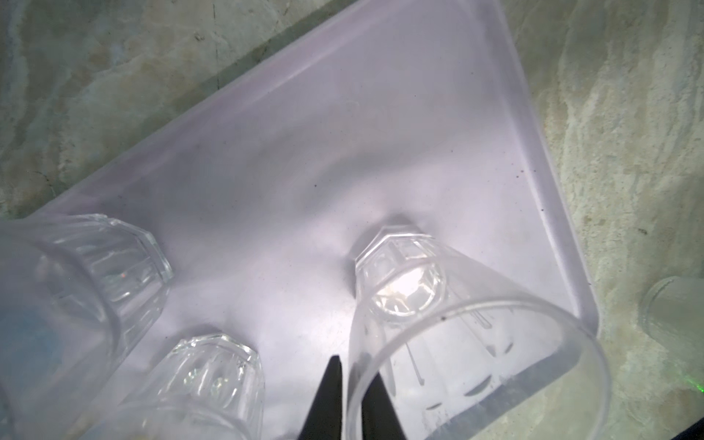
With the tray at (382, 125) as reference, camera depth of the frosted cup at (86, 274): closer.
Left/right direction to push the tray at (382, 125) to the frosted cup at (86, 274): left.
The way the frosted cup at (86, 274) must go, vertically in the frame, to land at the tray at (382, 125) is up.
